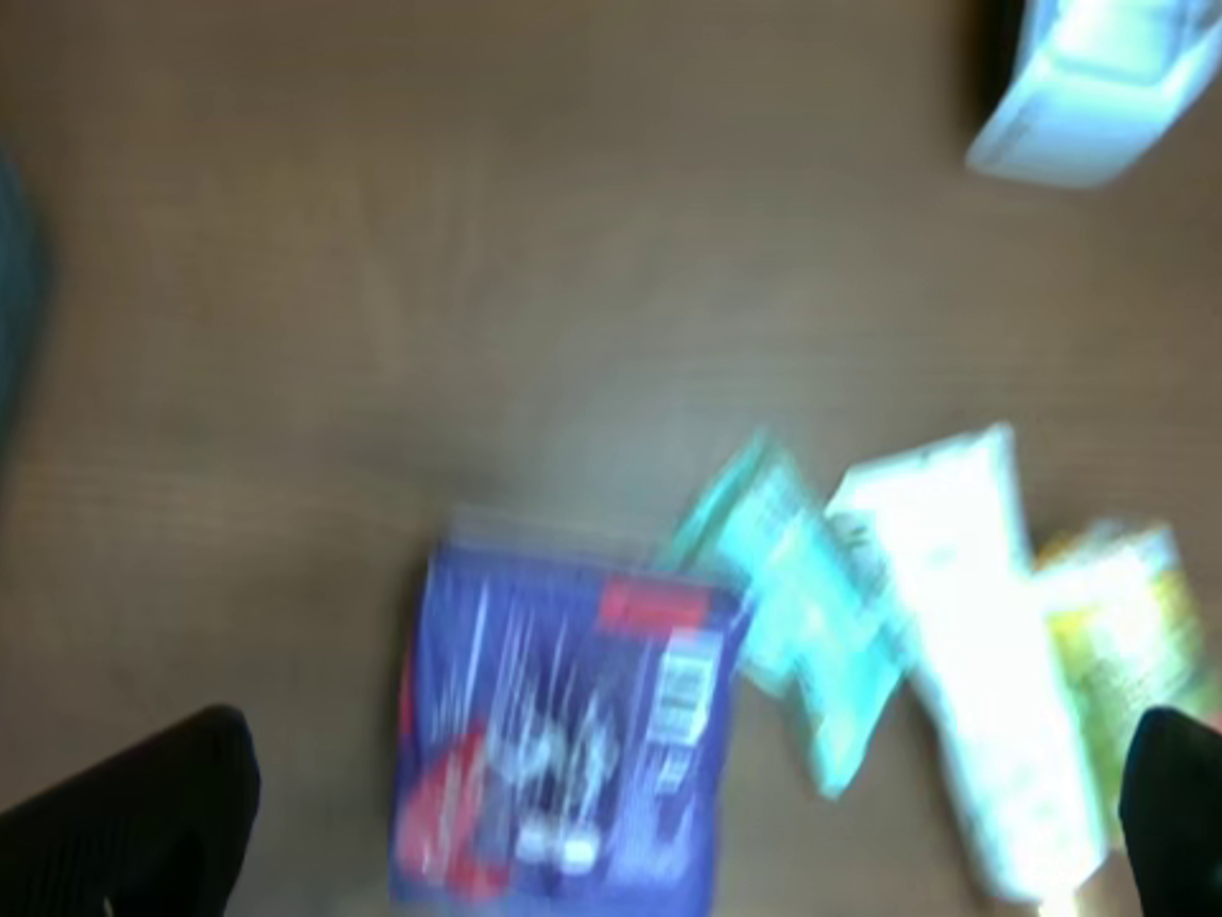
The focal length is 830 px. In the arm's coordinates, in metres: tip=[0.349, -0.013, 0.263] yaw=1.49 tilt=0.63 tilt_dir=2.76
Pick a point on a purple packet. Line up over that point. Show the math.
Purple packet: pixel (566, 678)
Going straight down, the gripper lands at: (547, 636)
Offset right in the picture ≈ 0.007 m
Offset up in the picture ≈ -0.014 m
Picture right, in the arm's axes = (cos(yaw), sin(yaw)) = (cos(1.49), sin(1.49)) = (0.081, 0.997)
Picture up, in the arm's axes = (-sin(yaw), cos(yaw)) = (-0.997, 0.081)
Move = offset right × picture right + offset up × picture up = 0.007 × (0.081, 0.997) + (-0.014) × (-0.997, 0.081) = (0.015, 0.006) m
New position = tip + move = (0.349, -0.013) + (0.015, 0.006) = (0.364, -0.007) m
Distance to move = √(0.015² + 0.006²) = 0.016 m
Already lined up (within 0.02 m)? 0.016 < 0.02, so yes
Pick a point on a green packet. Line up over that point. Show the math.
Green packet: pixel (754, 536)
Going straight down, the gripper lands at: (547, 636)
Offset right in the picture ≈ 0.091 m
Offset up in the picture ≈ 0.039 m
Picture right, in the arm's axes = (cos(yaw), sin(yaw)) = (cos(1.49), sin(1.49)) = (0.081, 0.997)
Picture up, in the arm's axes = (-sin(yaw), cos(yaw)) = (-0.997, 0.081)
Move = offset right × picture right + offset up × picture up = 0.091 × (0.081, 0.997) + 0.039 × (-0.997, 0.081) = (-0.032, 0.094) m
New position = tip + move = (0.349, -0.013) + (-0.032, 0.094) = (0.317, 0.081) m
Distance to move = √((-0.032)² + 0.094²) = 0.099 m
Already lined up (within 0.02 m)? 0.099 ≥ 0.02, so no
